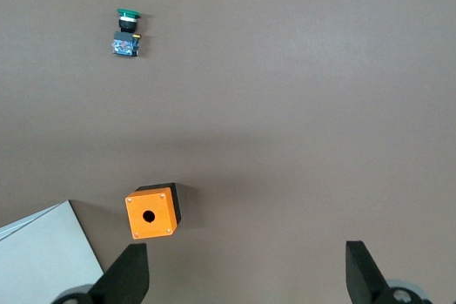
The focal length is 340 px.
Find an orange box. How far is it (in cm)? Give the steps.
Pixel: (151, 206)
Opposite edges: (128, 215), (178, 206)
Size in pixels = sqrt((178 - 128)^2 + (215 - 206)^2) = 51 px
Real size: about 8.8 cm
Distance from the camera = focal length * real size / size in pixels = 340 * 8.8 / 51 = 58.7 cm
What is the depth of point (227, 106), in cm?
62.7
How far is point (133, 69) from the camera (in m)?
0.619
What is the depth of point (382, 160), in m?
0.639
